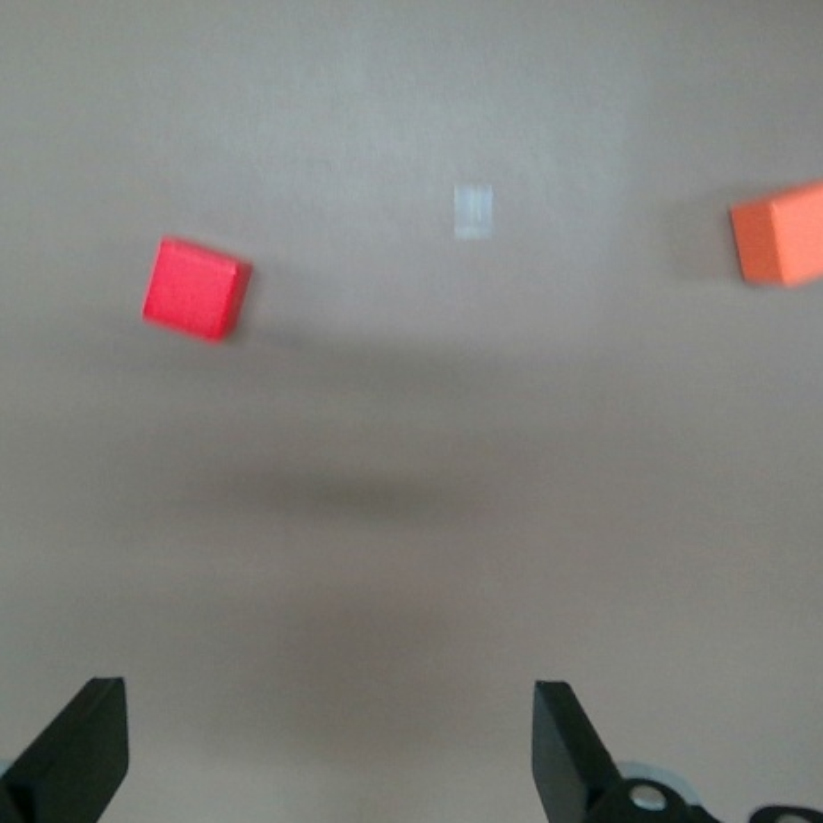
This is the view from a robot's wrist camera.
Using pixel coordinates with the origin at the top-left corner, does the orange cube at (800, 232) have a smaller x value than the red block at (198, 284)? no
From the camera's viewpoint, would 'go left of the red block at (198, 284)' be a good hint for finding the orange cube at (800, 232)? no
